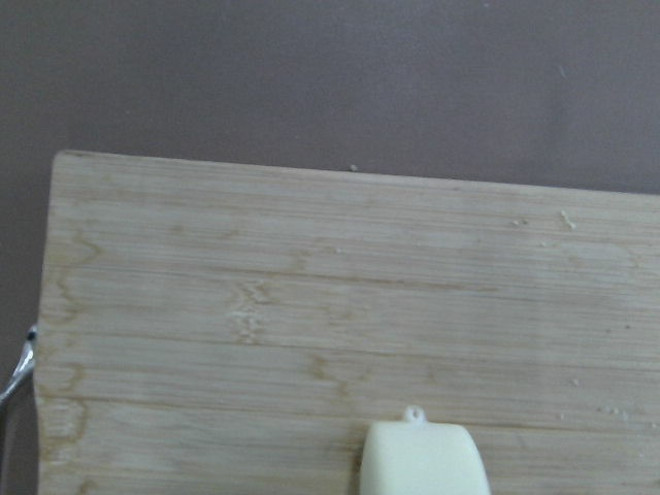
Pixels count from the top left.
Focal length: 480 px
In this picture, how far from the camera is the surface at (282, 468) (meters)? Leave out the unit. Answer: 0.167
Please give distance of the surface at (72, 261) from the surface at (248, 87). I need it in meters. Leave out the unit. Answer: 0.092
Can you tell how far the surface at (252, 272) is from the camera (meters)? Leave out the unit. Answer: 0.171
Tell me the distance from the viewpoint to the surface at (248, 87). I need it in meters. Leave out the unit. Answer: 0.189
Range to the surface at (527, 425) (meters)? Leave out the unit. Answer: 0.170
